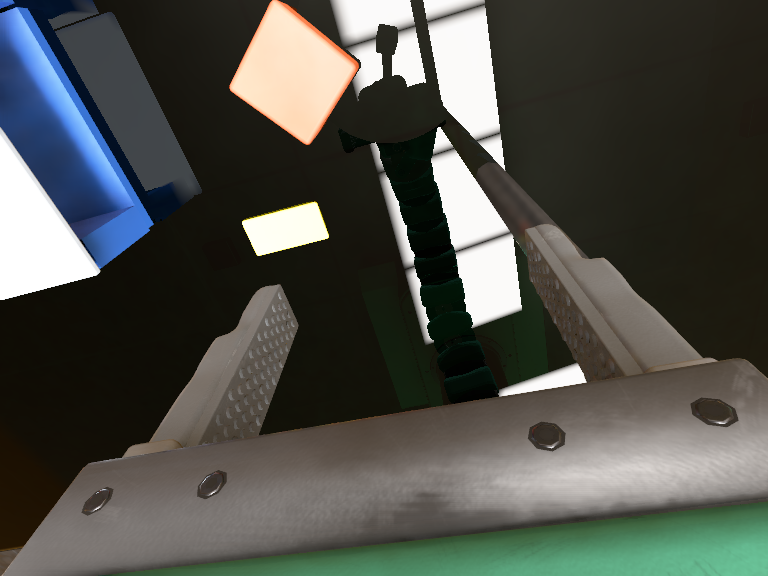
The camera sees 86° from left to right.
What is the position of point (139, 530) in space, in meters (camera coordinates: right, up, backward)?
(-0.036, -0.035, -0.060)

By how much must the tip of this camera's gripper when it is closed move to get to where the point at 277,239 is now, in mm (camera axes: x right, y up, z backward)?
(-88, 34, -162)

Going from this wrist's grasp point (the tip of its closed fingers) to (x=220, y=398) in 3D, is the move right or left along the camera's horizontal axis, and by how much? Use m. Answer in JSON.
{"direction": "left", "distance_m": 0.048}

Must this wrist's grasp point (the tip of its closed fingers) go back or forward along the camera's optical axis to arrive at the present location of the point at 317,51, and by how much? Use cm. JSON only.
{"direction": "forward", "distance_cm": 7.6}

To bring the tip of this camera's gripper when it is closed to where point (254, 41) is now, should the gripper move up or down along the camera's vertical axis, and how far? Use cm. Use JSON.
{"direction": "up", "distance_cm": 13.3}

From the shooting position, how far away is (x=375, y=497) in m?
0.055

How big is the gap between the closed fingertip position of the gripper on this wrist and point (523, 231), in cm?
7.5

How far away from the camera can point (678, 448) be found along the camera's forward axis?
50mm

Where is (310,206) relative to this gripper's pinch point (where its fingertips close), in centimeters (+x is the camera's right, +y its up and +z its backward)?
(-6.1, 5.7, -14.9)

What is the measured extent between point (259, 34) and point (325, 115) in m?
0.053

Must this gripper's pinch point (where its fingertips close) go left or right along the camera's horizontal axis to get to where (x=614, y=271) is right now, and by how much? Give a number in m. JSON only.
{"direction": "right", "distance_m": 0.052}

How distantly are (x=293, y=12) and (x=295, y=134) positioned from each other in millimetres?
63

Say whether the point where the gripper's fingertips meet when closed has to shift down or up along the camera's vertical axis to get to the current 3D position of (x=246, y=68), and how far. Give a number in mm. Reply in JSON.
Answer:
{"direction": "up", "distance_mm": 122}

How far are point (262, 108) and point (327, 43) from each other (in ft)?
0.172

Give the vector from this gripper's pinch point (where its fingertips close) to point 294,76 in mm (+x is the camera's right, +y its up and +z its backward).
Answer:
(-58, 118, -83)

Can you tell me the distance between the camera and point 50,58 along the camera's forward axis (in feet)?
0.824

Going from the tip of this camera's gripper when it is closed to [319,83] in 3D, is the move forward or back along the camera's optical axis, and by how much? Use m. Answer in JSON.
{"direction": "forward", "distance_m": 0.084}

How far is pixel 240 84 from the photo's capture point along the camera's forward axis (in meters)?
0.237

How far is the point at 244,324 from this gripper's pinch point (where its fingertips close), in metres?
0.057

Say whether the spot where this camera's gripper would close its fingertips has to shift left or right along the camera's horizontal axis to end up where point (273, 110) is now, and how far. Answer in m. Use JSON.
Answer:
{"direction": "left", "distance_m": 0.073}
